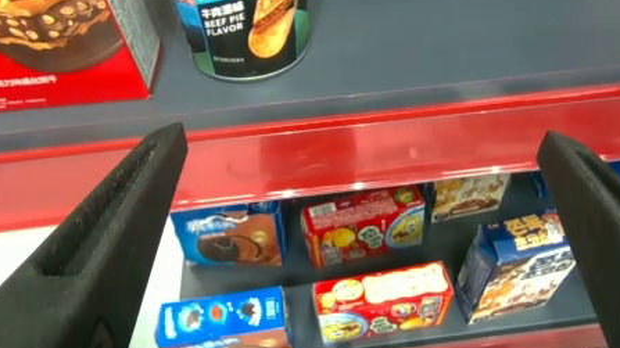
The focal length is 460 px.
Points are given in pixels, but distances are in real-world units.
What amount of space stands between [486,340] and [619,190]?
1.663 ft

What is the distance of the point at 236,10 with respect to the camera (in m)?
0.21

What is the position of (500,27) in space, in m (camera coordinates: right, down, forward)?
(0.107, -0.083, 0.250)

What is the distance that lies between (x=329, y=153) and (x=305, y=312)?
38.7cm

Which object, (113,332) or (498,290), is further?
(498,290)

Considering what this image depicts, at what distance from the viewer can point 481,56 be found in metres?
0.23

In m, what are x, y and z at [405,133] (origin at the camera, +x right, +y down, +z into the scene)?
(0.047, -0.020, 0.222)

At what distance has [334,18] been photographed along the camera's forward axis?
264 millimetres

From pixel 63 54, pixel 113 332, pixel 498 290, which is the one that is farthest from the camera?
pixel 498 290

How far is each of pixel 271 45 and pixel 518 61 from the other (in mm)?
127

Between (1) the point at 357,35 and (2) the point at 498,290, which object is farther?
(2) the point at 498,290

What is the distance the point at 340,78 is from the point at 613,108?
0.14 meters

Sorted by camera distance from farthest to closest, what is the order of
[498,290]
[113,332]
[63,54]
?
[498,290]
[63,54]
[113,332]

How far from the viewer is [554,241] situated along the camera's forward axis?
43.9 centimetres

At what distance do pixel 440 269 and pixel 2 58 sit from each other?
17.46 inches

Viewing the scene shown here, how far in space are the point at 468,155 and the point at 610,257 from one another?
0.462 ft

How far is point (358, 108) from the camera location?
225 mm

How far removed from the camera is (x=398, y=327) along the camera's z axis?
0.54 metres

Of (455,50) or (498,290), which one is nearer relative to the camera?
(455,50)

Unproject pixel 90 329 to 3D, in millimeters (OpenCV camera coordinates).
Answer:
(-37, 27, 79)

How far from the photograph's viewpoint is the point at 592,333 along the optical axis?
1.788ft

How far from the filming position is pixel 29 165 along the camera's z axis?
0.22 metres

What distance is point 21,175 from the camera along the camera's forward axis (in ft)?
0.73
